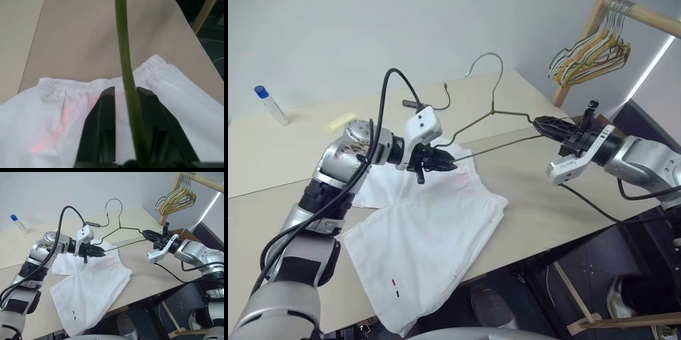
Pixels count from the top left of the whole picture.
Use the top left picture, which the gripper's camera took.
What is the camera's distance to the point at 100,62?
0.995 feet

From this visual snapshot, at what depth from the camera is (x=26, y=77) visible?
0.302m

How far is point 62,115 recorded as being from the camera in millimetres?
236

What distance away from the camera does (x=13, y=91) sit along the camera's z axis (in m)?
0.287

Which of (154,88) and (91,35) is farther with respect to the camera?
(91,35)

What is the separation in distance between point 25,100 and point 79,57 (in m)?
0.140

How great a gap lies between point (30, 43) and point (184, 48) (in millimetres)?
377

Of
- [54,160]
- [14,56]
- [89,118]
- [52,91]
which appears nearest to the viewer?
[89,118]

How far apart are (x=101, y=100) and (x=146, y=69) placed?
0.199m

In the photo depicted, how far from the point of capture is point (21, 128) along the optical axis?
229mm

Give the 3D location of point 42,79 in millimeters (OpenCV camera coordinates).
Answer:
(-129, -8, 263)

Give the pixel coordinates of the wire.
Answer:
[126, 63]

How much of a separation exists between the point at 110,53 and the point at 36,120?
0.198m

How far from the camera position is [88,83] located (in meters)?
0.259

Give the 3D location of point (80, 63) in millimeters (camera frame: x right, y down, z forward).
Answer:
(-66, -46, 307)

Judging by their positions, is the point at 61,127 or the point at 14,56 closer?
the point at 61,127

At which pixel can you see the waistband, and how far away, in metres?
[87, 84], 0.258 metres

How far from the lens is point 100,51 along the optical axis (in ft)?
1.046

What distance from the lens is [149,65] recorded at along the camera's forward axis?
0.259 meters
